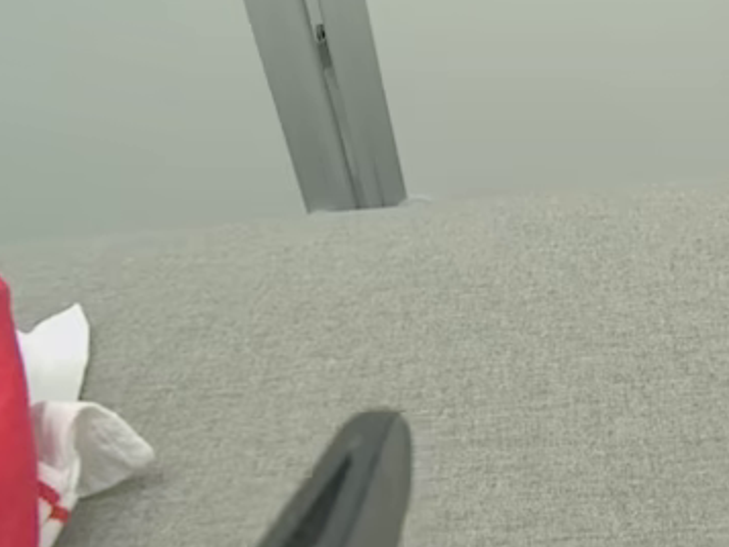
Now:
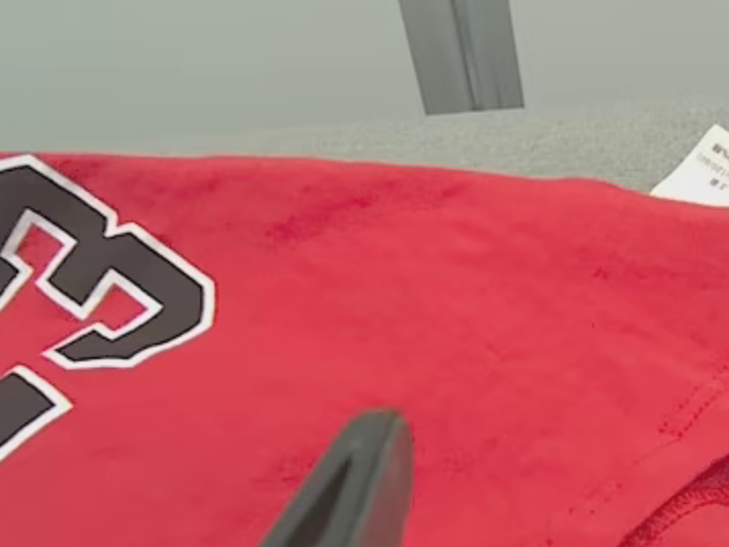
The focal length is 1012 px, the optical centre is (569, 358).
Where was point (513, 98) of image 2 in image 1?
[394, 190]
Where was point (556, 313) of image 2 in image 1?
hidden
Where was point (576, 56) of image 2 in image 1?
[455, 137]
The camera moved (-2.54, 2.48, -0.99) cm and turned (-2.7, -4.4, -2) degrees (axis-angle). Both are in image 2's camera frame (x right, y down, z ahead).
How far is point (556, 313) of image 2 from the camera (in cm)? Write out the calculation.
In image 1: hidden, so can't triangulate
Depth ≈ 24.4 cm
